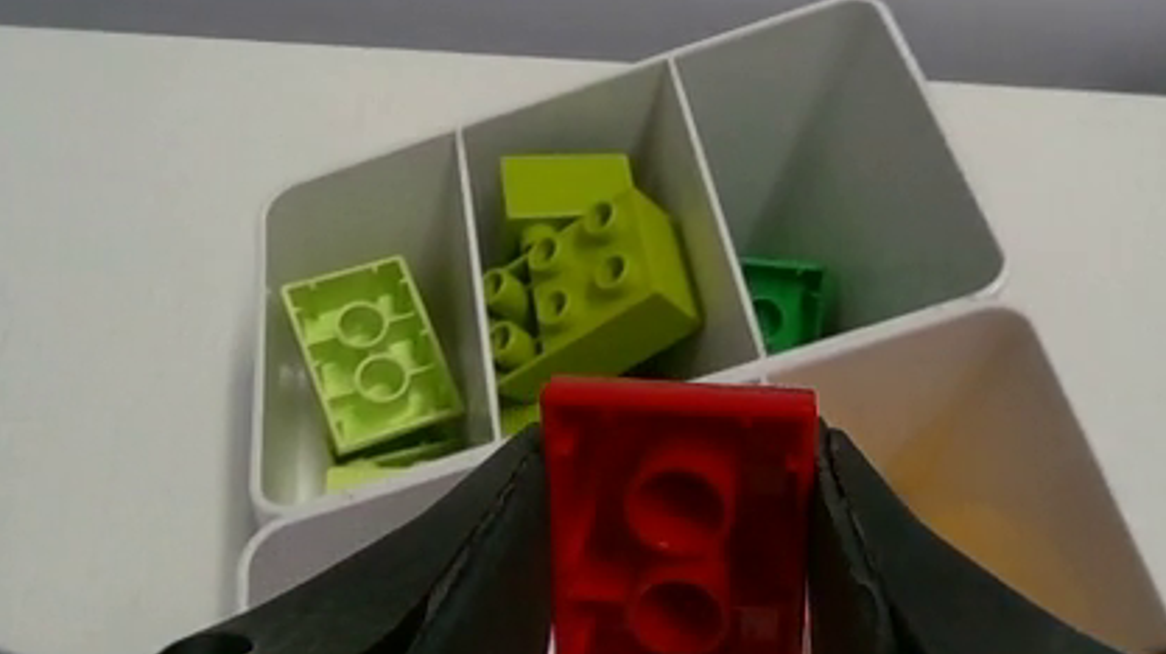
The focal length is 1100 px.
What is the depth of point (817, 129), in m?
0.291
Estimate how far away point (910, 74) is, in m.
0.248
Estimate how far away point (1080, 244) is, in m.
0.431
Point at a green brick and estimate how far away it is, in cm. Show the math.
Pixel: (367, 336)
Edge pixels: (312, 371), (431, 332)
Size in the image = √((431 − 312)² + (371 − 332)²) = 125 px
True size ≈ 3.1 cm
Distance from the camera = focal length × true size / size in the image = 1100 × 3.1 / 125 = 27.3 cm
